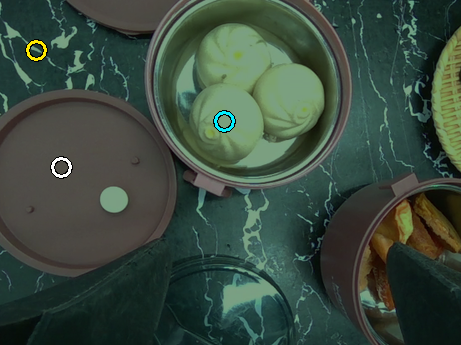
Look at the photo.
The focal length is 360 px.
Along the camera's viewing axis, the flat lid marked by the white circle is 28.2 cm out.
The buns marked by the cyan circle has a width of 5.1 cm.
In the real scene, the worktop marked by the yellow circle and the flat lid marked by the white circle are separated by 9.1 cm, point to point.
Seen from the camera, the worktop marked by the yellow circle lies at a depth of 27.4 cm.
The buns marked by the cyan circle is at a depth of 25.5 cm.
